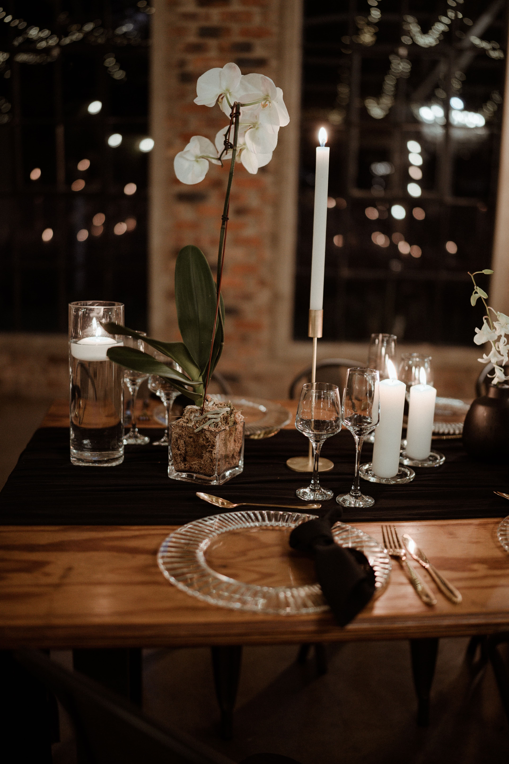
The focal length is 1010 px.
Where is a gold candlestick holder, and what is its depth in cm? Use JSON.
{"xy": [307, 461], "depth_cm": 171.7}
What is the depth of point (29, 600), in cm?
126.4
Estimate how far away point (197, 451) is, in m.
1.593
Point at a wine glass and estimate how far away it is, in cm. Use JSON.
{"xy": [360, 422], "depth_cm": 153.8}
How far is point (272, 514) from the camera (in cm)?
147.9
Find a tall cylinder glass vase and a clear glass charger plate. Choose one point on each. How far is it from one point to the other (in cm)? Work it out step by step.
Tall cylinder glass vase: pixel (94, 386), depth ≈ 161.4 cm
Clear glass charger plate: pixel (256, 561), depth ≈ 135.9 cm
Gap in the image plane ≈ 34.8 cm
Depth gap = 161.4 - 135.9 = 25.5 cm
Total distance = √(gap in the image plane² + depth gap²) = √(34.8² + 25.5²) = 43.1 cm
